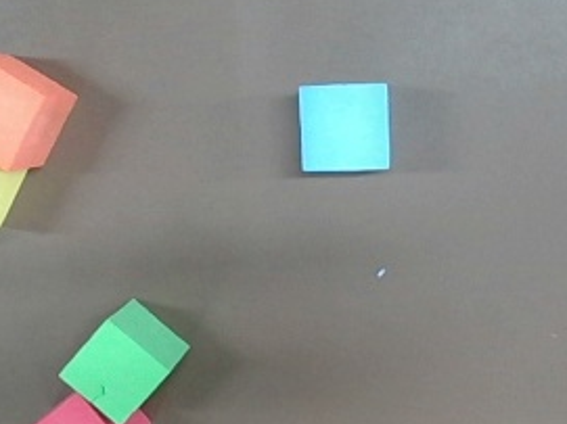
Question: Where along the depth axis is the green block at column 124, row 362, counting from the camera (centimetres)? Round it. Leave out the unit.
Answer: 59

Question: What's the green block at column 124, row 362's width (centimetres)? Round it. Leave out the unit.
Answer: 8

